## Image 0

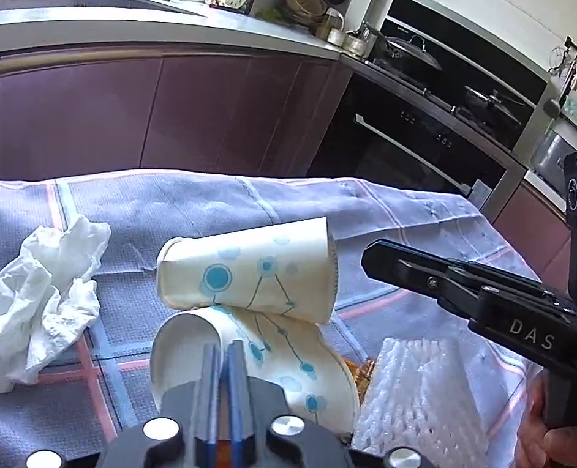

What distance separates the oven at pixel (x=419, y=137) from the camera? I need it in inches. 56.3 inches
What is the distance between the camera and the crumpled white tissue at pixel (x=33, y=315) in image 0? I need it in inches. 5.5 inches
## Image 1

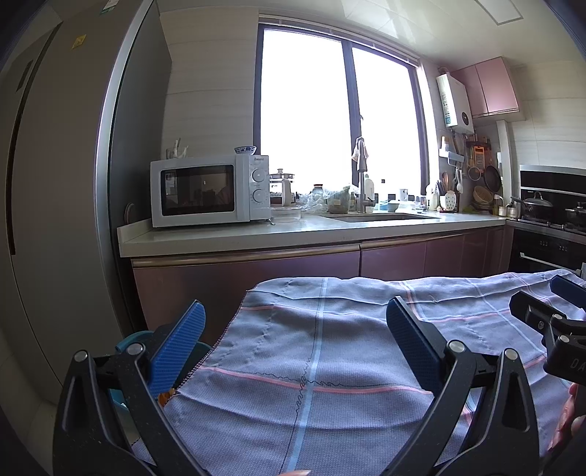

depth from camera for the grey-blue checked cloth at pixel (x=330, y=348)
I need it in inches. 10.0 inches
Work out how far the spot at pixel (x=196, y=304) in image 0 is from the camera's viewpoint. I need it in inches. 6.2 inches
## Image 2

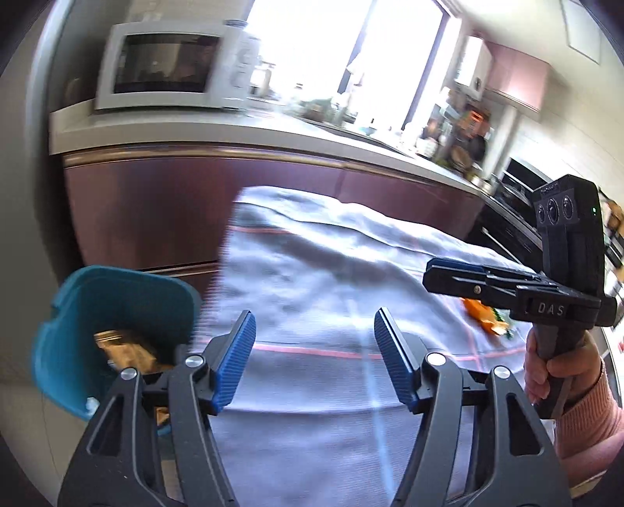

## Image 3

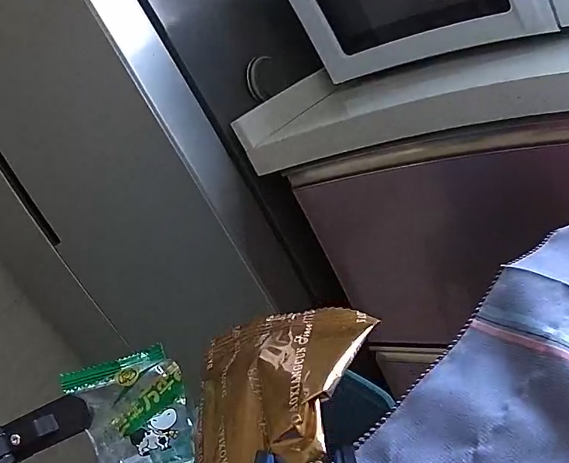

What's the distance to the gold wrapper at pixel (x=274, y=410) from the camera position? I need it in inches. 4.6 inches
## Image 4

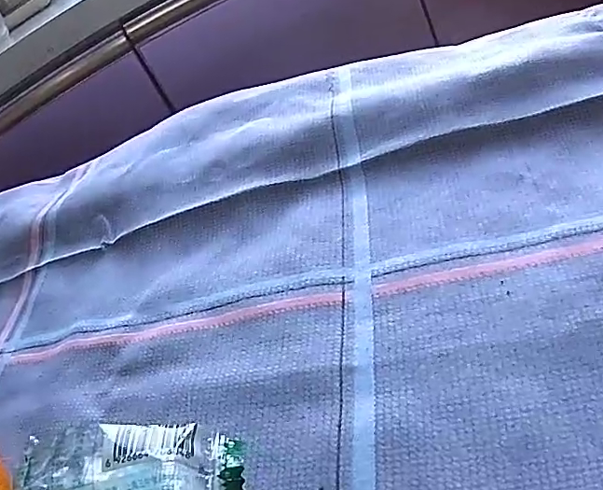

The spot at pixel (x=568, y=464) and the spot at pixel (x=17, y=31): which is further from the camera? the spot at pixel (x=17, y=31)
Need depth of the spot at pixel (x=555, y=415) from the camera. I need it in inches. 4.8 inches
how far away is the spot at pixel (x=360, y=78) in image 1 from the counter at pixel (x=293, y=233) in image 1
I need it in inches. 57.1 inches
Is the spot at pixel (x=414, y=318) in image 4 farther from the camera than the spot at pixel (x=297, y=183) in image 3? no
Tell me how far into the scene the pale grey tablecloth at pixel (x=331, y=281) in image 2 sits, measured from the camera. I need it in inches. 9.6 inches
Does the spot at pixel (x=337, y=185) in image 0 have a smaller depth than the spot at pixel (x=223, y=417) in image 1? no
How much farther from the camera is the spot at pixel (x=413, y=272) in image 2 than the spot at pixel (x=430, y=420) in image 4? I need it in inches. 7.1 inches
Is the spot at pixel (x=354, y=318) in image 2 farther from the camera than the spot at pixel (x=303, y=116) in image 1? no
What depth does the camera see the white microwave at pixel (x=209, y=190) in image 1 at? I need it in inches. 28.6 inches
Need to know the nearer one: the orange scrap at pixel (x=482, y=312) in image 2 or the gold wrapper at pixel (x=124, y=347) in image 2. the gold wrapper
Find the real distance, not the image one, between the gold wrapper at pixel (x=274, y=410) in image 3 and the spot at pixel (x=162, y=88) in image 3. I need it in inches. 20.5 inches
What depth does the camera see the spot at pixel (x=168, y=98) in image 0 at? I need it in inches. 27.4 inches
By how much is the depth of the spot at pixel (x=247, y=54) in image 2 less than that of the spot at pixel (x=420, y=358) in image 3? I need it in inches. 8.4 inches
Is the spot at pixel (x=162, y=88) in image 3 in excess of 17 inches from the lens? yes
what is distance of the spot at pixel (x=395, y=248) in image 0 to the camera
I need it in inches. 7.2 inches
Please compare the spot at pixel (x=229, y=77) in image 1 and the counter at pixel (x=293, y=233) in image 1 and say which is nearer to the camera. the counter at pixel (x=293, y=233) in image 1
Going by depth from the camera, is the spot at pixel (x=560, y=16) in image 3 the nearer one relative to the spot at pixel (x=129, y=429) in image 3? no
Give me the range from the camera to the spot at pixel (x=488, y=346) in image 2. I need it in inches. 9.1 inches
